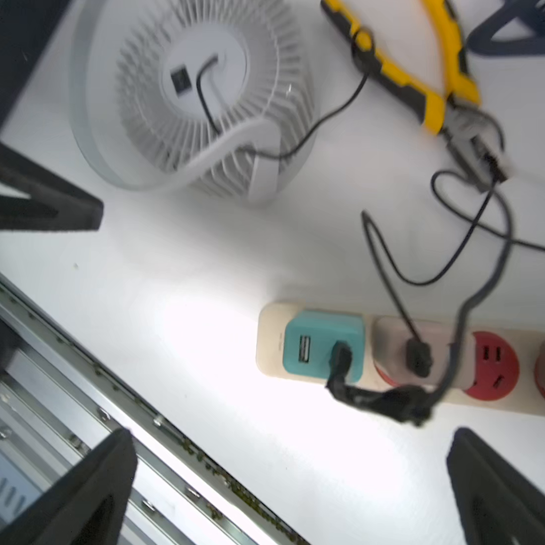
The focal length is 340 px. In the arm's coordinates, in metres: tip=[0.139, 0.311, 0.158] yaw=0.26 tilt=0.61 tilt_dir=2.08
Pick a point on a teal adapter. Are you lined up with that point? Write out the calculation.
Teal adapter: pixel (324, 347)
Spot straight below the gripper: (317, 382)
Offset right in the image ≈ 0.003 m
Offset up in the image ≈ 0.016 m
Image right, in the arm's axes = (cos(yaw), sin(yaw)) = (cos(0.26), sin(0.26)) = (0.966, 0.257)
Image up, in the arm's axes = (-sin(yaw), cos(yaw)) = (-0.257, 0.966)
Move = offset right * image right + offset up * image up = 0.003 * (0.966, 0.257) + 0.016 * (-0.257, 0.966) = (-0.001, 0.016) m
Goal = tip + move = (0.139, 0.311) + (-0.001, 0.016) = (0.138, 0.327) m
Length of the move = sqrt((-0.001)^2 + 0.016^2) = 0.016 m
Lined up (within 0.02 m)? 0.016 < 0.02, so yes
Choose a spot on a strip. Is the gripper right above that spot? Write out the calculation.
Strip: pixel (491, 368)
Spot straight below the gripper: (317, 382)
Offset right in the image ≈ 0.097 m
Offset up in the image ≈ 0.002 m
Image right, in the arm's axes = (cos(yaw), sin(yaw)) = (cos(0.26), sin(0.26)) = (0.966, 0.257)
Image up, in the arm's axes = (-sin(yaw), cos(yaw)) = (-0.257, 0.966)
Move = offset right * image right + offset up * image up = 0.097 * (0.966, 0.257) + 0.002 * (-0.257, 0.966) = (0.093, 0.027) m
Goal = tip + move = (0.139, 0.311) + (0.093, 0.027) = (0.232, 0.338) m
Length of the move = sqrt(0.093^2 + 0.027^2) = 0.097 m
Lined up (within 0.02 m)? 0.097 >= 0.02, so no
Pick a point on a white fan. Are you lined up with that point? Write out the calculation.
White fan: pixel (192, 83)
Spot straight below the gripper: (317, 382)
Offset right in the image ≈ -0.077 m
Offset up in the image ≈ 0.159 m
Image right, in the arm's axes = (cos(yaw), sin(yaw)) = (cos(0.26), sin(0.26)) = (0.966, 0.257)
Image up, in the arm's axes = (-sin(yaw), cos(yaw)) = (-0.257, 0.966)
Move = offset right * image right + offset up * image up = -0.077 * (0.966, 0.257) + 0.159 * (-0.257, 0.966) = (-0.115, 0.134) m
Goal = tip + move = (0.139, 0.311) + (-0.115, 0.134) = (0.024, 0.445) m
Length of the move = sqrt((-0.115)^2 + 0.134^2) = 0.177 m
Lined up (within 0.02 m)? 0.177 >= 0.02, so no
